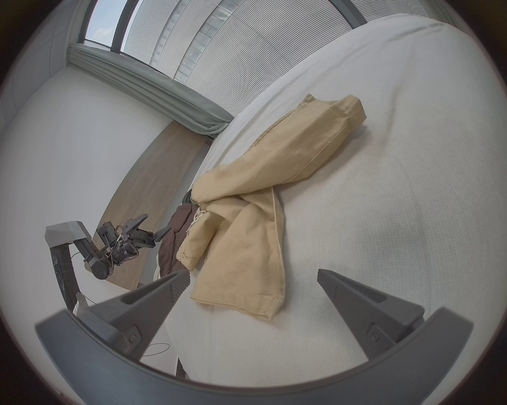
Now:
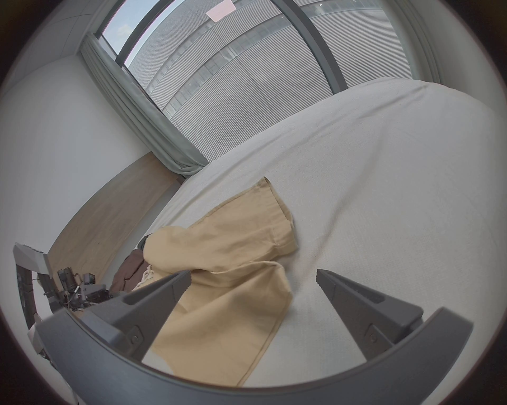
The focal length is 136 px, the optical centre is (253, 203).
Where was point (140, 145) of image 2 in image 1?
[161, 117]
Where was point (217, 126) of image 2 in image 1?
[236, 78]
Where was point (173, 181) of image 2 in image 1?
[202, 143]
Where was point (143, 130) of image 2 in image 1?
[161, 101]
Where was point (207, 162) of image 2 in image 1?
[233, 117]
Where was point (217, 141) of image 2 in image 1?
[239, 93]
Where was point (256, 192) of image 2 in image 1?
[304, 107]
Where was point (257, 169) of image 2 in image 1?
[295, 96]
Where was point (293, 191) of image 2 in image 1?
[344, 93]
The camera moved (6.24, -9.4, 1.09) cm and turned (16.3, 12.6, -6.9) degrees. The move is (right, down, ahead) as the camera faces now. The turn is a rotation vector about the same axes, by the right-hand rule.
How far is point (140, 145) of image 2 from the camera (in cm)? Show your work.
In image 1: (161, 117)
Lens distortion: too large to triangulate
Depth by eye ≈ 104.6 cm
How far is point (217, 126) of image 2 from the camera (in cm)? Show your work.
In image 1: (236, 78)
Lens distortion: too large to triangulate
Depth by eye ≈ 107.7 cm
